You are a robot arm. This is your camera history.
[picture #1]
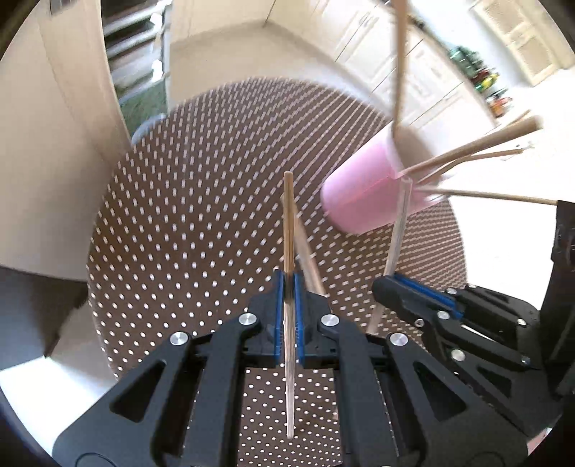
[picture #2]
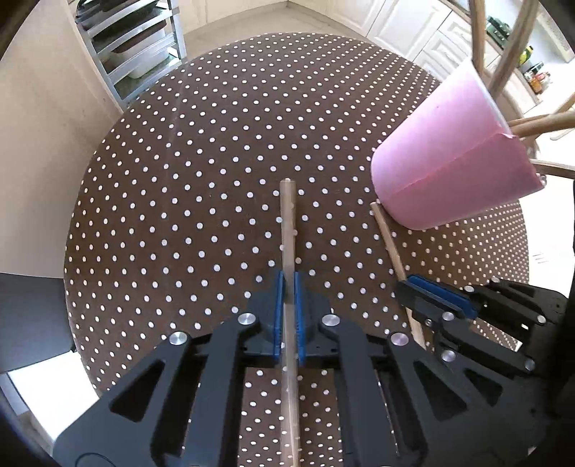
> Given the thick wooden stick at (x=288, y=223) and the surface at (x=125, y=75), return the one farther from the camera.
surface at (x=125, y=75)
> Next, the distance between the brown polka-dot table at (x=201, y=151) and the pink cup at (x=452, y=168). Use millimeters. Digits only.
179
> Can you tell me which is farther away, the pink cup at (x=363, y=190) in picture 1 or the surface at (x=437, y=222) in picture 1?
surface at (x=437, y=222) in picture 1
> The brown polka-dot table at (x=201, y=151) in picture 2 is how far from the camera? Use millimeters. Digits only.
164
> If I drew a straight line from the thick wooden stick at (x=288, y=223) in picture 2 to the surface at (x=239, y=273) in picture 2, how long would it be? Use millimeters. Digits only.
48
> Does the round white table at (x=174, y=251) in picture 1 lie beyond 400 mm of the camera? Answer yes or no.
No
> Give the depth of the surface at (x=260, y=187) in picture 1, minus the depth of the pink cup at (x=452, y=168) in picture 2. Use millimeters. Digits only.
129
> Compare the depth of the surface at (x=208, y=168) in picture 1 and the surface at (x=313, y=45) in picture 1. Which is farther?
surface at (x=313, y=45) in picture 1
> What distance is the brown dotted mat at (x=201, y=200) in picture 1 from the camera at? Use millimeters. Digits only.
212
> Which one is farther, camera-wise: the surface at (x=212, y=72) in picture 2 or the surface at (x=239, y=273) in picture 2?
surface at (x=212, y=72) in picture 2
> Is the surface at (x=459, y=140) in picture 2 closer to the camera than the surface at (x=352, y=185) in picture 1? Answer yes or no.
Yes
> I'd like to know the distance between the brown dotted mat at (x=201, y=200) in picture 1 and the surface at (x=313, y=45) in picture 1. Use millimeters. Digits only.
1911
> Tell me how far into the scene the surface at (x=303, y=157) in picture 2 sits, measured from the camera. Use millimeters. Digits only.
174
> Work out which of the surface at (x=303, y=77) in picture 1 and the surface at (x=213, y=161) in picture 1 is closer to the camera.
surface at (x=213, y=161) in picture 1
